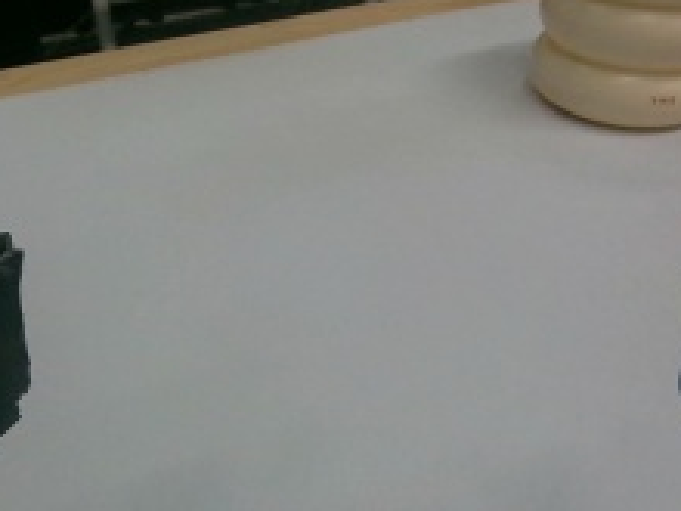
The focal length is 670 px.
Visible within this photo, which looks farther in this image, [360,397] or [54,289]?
[54,289]

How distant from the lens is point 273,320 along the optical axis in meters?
0.250

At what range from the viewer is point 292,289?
0.863ft

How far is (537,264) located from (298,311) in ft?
0.329

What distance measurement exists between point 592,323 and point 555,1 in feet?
0.633

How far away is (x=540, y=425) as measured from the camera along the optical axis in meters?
0.217

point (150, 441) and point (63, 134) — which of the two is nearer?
point (150, 441)

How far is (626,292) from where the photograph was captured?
0.879 ft

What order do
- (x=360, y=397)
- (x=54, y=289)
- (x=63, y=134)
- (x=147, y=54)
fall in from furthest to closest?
(x=147, y=54) → (x=63, y=134) → (x=54, y=289) → (x=360, y=397)

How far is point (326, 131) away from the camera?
36.3 cm

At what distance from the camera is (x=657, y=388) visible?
23.1cm

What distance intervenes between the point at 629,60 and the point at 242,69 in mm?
223

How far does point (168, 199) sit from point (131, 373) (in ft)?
0.345

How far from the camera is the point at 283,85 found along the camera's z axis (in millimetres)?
409

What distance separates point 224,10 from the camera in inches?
70.23

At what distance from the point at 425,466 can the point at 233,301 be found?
96 millimetres

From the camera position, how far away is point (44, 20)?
1.625 m

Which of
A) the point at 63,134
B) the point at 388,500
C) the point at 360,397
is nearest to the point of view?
the point at 388,500

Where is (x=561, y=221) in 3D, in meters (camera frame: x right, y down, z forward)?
(0.097, -0.015, 0.303)

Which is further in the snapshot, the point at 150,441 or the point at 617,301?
the point at 617,301

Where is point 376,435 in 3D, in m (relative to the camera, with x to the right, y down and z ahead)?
(0.011, 0.056, 0.212)

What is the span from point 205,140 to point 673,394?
0.243m

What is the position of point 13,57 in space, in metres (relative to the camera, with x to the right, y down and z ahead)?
(-0.810, -0.491, 1.594)
